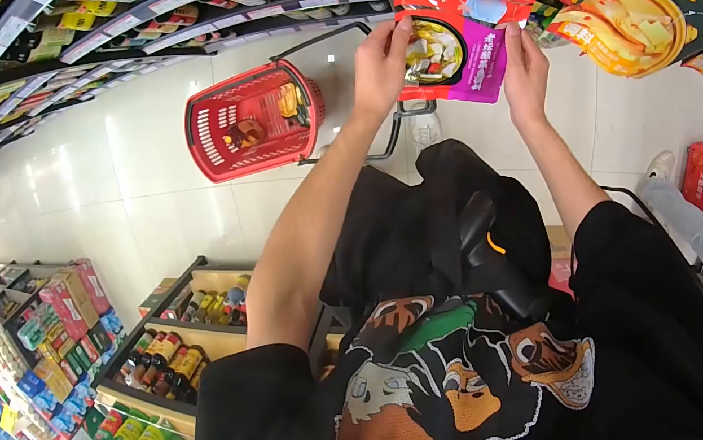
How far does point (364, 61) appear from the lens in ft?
1.267

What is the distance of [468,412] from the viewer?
0.211 meters

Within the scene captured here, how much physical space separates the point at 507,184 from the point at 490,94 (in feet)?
0.474

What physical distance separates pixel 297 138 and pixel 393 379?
101.6cm

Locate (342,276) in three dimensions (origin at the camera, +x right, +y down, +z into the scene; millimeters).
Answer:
(-14, 83, 507)

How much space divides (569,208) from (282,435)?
0.394m

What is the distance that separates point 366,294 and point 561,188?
28.6cm

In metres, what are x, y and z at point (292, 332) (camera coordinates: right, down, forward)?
(-0.060, 0.108, 0.322)

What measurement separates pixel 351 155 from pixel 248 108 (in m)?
1.019

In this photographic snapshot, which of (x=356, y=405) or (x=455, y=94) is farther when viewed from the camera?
(x=455, y=94)

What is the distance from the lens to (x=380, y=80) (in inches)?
15.18

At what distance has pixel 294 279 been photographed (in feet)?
1.134

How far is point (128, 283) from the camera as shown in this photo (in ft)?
5.782

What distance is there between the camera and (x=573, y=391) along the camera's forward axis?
20.1 cm

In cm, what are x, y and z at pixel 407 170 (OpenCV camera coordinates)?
(21.0, -18.6, 128.8)

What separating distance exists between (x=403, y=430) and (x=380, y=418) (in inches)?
0.80

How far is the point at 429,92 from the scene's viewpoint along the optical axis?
50.1 cm

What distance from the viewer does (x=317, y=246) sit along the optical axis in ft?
1.195

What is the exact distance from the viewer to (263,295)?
1.094ft
